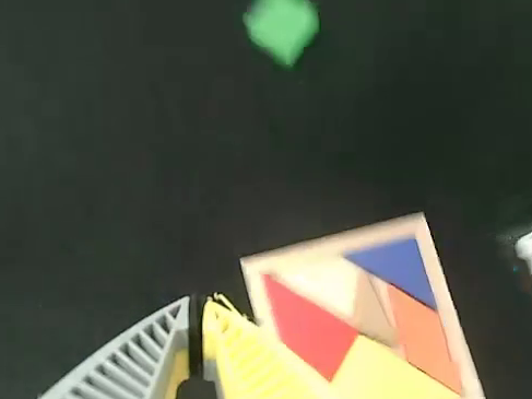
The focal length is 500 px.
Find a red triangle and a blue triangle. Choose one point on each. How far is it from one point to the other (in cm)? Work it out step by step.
Red triangle: pixel (317, 337), depth ≈ 31.5 cm
Blue triangle: pixel (394, 261), depth ≈ 32.1 cm
Difference across the image ≈ 7.0 cm
Depth difference = 32.1 - 31.5 = 0.6 cm
Straight-line distance = √(difference across the image² + depth difference²) = √(7.0² + 0.6²) = 7.0 cm
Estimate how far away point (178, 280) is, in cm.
32.1
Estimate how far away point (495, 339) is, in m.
0.317
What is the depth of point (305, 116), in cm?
33.4
